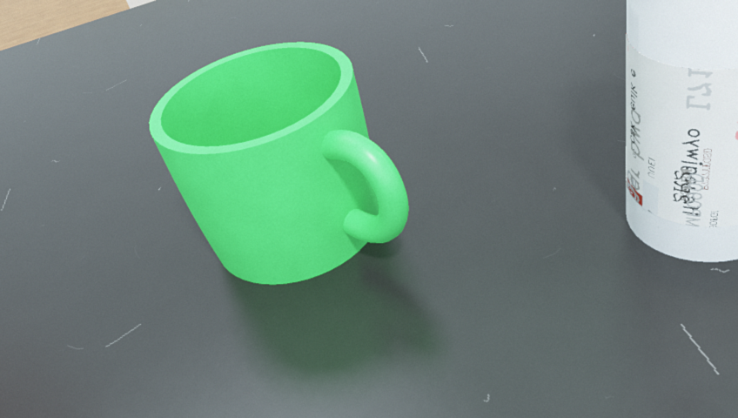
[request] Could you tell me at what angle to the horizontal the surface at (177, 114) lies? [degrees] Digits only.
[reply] 89
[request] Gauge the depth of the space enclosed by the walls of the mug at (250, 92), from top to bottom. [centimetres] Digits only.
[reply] 6
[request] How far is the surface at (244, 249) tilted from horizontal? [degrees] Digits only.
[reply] 86
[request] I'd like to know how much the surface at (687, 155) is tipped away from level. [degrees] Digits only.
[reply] 90
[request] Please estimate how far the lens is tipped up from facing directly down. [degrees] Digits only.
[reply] 53
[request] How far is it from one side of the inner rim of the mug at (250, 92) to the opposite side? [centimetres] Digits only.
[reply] 7
